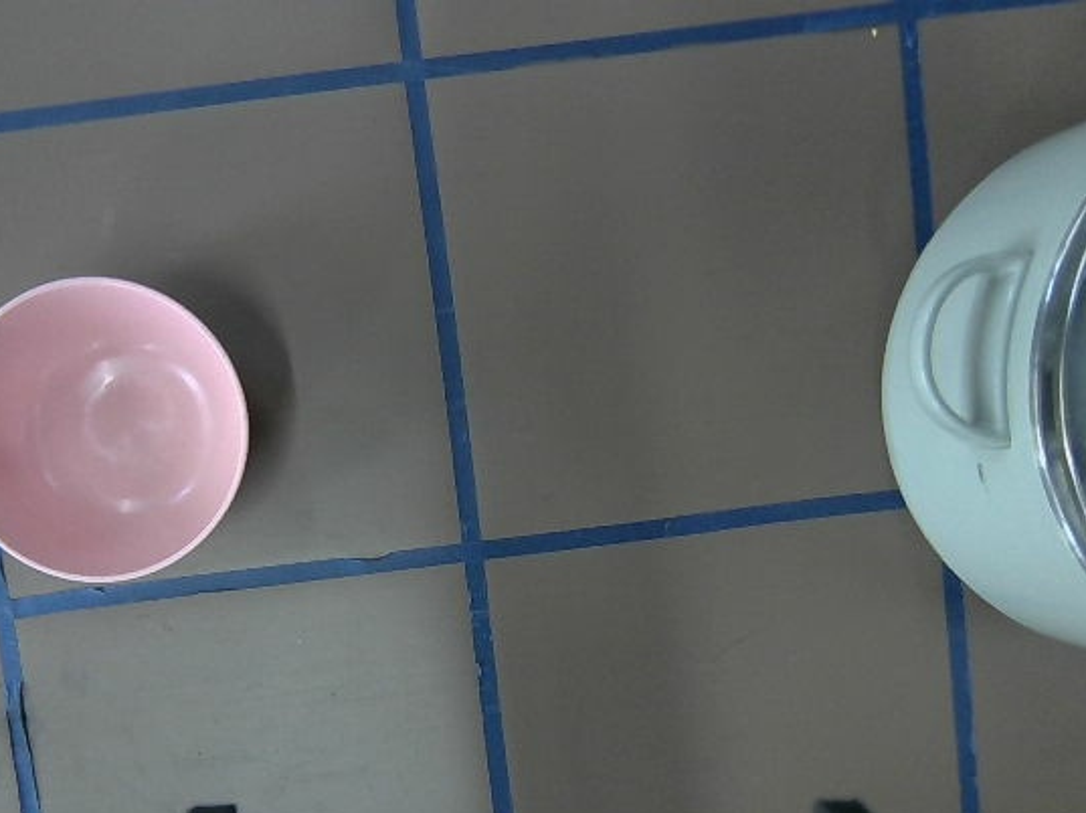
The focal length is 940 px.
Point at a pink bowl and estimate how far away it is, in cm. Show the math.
Location: (98, 409)
Edge pixels: (96, 278), (96, 581)
Apparent span = 581 - 278 = 303 px
True span ~ 13.4 cm
Depth = focal length * true span / apparent span = 940 * 13.4 / 303 = 41.6 cm
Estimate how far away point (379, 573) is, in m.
0.473
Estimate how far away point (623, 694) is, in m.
0.477
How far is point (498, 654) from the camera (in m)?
0.476
